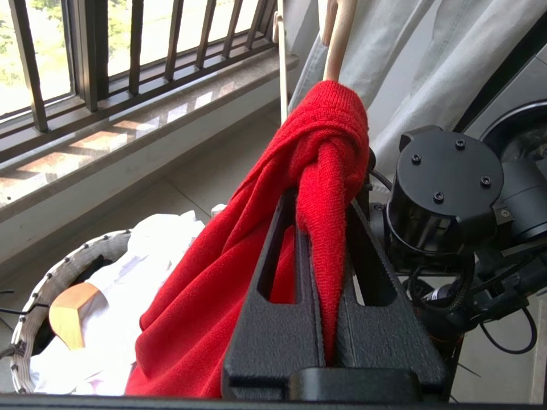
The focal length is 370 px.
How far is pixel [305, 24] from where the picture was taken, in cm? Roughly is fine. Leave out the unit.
146
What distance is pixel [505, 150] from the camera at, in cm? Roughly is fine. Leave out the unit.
137
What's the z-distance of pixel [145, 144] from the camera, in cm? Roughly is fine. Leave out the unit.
105
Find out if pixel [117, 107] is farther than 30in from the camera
yes
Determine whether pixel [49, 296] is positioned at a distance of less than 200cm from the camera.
yes
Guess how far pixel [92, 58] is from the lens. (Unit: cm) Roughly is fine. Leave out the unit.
83
